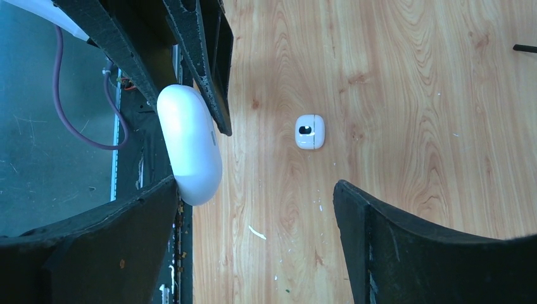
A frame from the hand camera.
Say how far the tool tip is from the white charging case @ (185, 118). In cm, please.
Answer:
5.0 cm.
